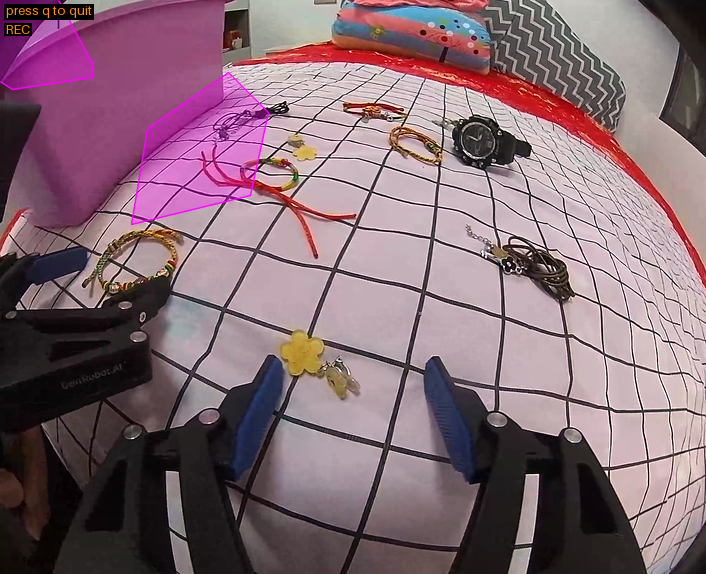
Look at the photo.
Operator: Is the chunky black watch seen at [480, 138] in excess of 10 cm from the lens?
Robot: yes
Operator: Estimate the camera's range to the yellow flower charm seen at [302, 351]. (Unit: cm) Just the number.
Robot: 11.6
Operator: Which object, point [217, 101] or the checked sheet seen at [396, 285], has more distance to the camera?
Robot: point [217, 101]
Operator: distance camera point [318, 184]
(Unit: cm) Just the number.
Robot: 18.7
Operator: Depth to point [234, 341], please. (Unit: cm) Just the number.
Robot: 11.6
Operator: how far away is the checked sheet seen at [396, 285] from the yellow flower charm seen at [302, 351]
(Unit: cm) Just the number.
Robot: 5.7
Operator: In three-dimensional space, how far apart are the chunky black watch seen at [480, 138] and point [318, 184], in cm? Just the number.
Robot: 16.7
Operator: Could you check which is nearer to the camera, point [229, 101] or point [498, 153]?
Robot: point [498, 153]
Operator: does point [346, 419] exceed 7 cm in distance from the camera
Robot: yes
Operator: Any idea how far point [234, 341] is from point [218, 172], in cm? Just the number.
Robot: 14.9
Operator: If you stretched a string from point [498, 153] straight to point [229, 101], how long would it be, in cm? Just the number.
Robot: 36.1
